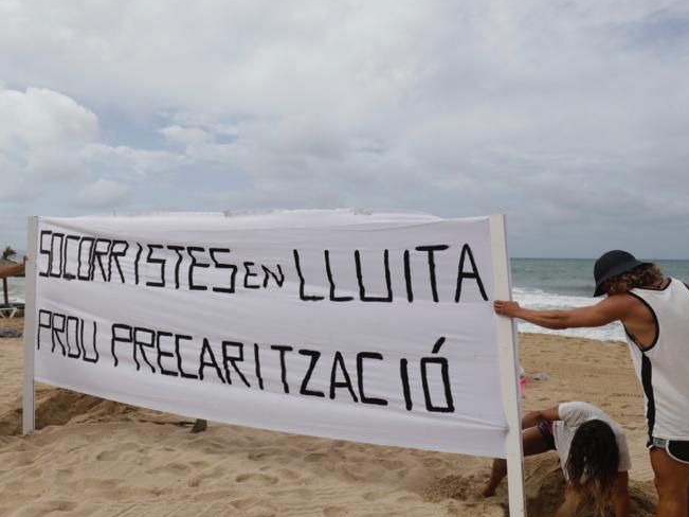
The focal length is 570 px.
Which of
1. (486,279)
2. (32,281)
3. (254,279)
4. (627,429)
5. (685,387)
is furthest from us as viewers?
(627,429)

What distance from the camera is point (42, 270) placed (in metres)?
4.80

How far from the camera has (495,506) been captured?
11.0 feet

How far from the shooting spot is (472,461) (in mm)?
4324

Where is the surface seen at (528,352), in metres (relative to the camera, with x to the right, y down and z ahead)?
(3.84, 1.98, 11.99)

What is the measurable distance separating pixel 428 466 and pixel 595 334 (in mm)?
12476

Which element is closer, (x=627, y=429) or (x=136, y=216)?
(x=136, y=216)

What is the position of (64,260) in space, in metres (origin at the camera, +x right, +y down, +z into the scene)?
(-2.37, 0.02, 4.72)

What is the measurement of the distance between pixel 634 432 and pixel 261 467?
411 centimetres

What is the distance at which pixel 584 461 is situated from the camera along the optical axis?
3.03 m

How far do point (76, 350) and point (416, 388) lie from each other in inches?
115

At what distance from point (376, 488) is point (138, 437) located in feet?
6.55

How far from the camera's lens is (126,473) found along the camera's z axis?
3705 mm

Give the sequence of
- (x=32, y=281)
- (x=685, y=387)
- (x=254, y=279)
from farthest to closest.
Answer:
(x=32, y=281), (x=254, y=279), (x=685, y=387)

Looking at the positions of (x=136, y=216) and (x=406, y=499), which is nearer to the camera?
(x=406, y=499)

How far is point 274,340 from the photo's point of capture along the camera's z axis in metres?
3.82

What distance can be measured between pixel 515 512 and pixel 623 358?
932 centimetres

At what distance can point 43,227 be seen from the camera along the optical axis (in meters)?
4.84

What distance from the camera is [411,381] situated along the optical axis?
3.37 m

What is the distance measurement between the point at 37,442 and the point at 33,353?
2.62 ft

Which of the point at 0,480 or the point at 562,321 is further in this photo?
the point at 0,480

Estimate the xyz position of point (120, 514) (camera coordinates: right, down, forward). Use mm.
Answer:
(-1280, 1460, 3121)

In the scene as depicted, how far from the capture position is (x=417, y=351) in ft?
11.1
